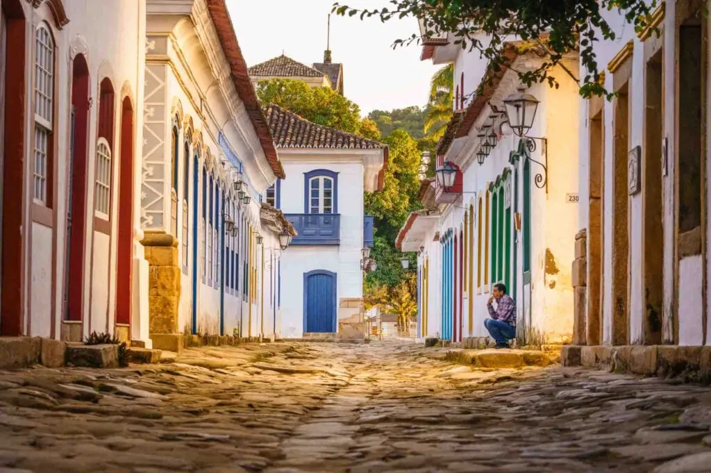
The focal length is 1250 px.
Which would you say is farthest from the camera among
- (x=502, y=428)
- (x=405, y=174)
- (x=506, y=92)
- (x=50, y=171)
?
(x=405, y=174)

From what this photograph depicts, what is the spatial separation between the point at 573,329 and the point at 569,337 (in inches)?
103

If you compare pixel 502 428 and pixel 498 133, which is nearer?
pixel 502 428

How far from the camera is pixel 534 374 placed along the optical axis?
1228 cm

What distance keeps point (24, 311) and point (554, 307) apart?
344 inches

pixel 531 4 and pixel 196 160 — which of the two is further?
pixel 196 160

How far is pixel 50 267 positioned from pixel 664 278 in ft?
16.9

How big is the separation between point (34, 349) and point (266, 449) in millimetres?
4040

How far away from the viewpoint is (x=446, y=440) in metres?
6.48

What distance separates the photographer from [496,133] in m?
21.5

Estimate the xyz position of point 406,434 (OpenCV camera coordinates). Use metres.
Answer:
(0.28, 1.08, 6.85)

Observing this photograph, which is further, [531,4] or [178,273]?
[178,273]

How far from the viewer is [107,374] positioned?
9.94 metres

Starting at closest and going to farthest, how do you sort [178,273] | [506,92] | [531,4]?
[531,4] < [178,273] < [506,92]

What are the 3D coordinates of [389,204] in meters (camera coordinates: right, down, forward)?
(1.62, -1.53, 60.12)

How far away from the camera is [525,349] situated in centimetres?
1630

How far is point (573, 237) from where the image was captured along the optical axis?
1706 centimetres

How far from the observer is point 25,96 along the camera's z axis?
9.59 meters

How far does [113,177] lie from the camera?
1359cm

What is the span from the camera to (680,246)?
9.64 metres

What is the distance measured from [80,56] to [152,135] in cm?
497

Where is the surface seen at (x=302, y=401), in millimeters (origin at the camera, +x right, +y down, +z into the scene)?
(-398, 1239, 9383)

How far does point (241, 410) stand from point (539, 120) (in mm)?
10040
